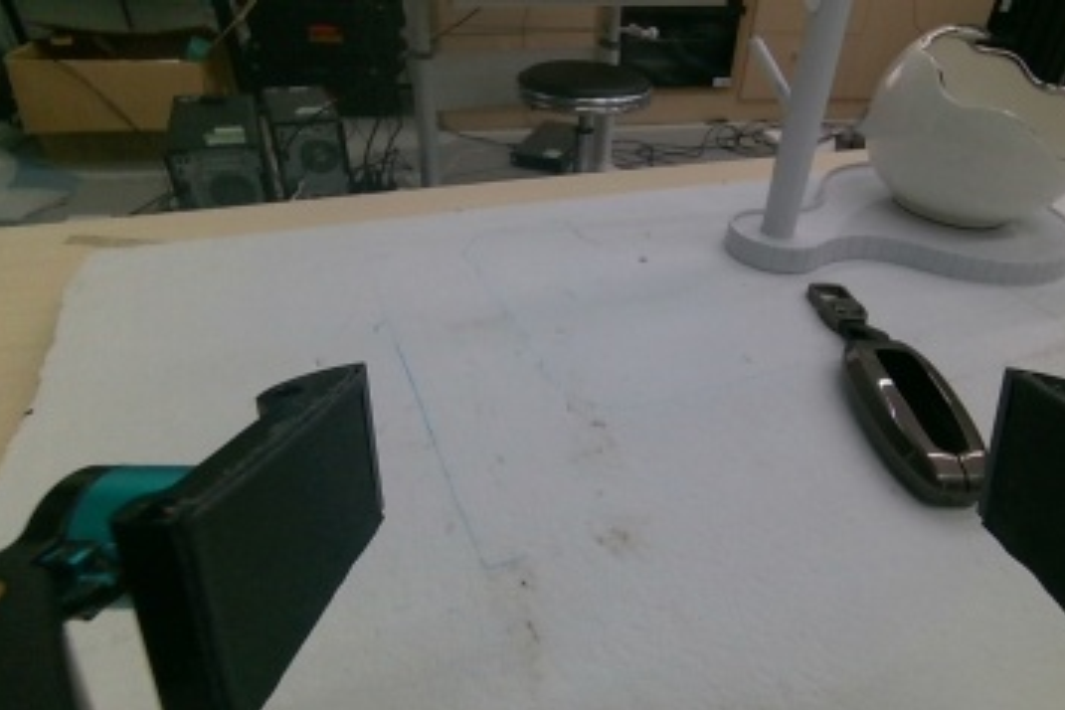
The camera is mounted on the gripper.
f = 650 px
To make the centring error on the white stand located at <854, 222> worse, should the camera be rotated left or right? -> Left.
Suppose the white bowl located at <979, 141> gets bumped rightward in the photo. Does that move it toward the centre? -> No.
